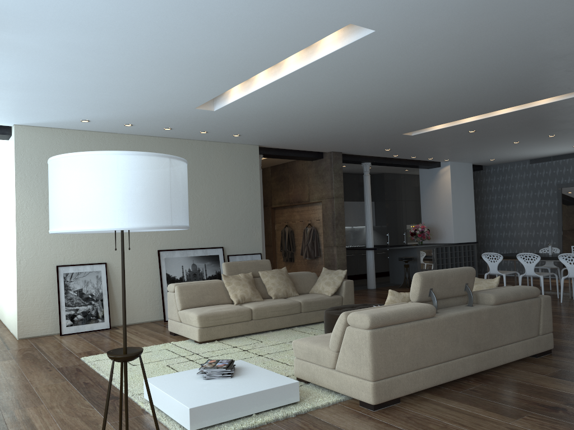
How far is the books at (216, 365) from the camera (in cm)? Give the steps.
Endpoints: (201, 365), (233, 364)
Real size ≈ 26.2 cm
Size in the image = √((233 - 201)² + (365 - 364)²) = 32 px
Focal length ≈ 500 px
Distance = focal length · real size / size in the image = 500 · 26.2 / 32 = 409.4 cm
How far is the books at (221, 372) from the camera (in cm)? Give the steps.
Endpoints: (203, 377), (234, 370)
Real size ≈ 26.2 cm
Size in the image = √((234 - 203)² + (377 - 370)²) = 32 px
Distance = focal length · real size / size in the image = 500 · 26.2 / 32 = 409.4 cm
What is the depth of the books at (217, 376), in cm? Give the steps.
Endpoints: (203, 377), (232, 375)
Real size ≈ 23.9 cm
Size in the image = √((232 - 203)² + (377 - 375)²) = 29 px
Distance = focal length · real size / size in the image = 500 · 23.9 / 29 = 412.1 cm
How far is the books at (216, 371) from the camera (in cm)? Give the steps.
Endpoints: (197, 373), (234, 369)
Real size ≈ 30.9 cm
Size in the image = √((234 - 197)² + (373 - 369)²) = 37 px
Distance = focal length · real size / size in the image = 500 · 30.9 / 37 = 417.6 cm
